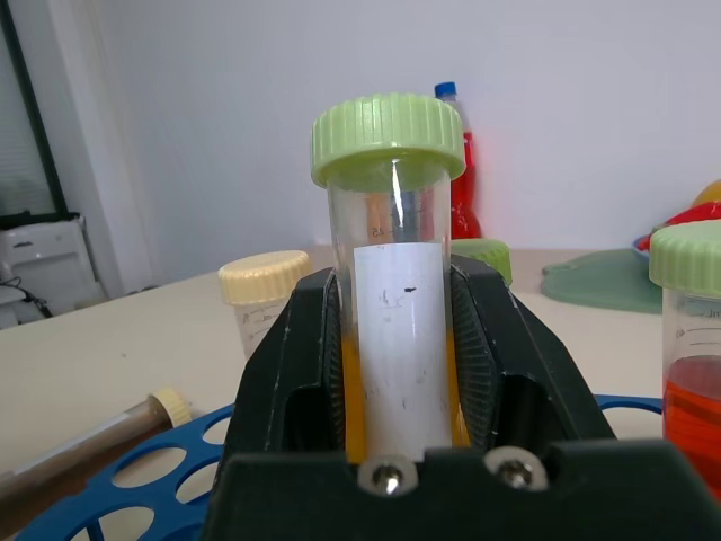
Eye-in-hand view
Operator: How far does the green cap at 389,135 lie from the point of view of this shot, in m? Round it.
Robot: 0.08
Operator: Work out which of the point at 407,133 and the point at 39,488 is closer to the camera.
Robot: point at 407,133
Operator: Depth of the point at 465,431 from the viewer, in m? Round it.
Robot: 0.09
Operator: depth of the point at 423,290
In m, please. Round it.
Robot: 0.08
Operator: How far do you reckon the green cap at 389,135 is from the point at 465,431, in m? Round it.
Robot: 0.06
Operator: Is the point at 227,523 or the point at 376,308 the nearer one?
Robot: point at 227,523
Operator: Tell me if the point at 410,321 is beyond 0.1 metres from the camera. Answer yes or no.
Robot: no
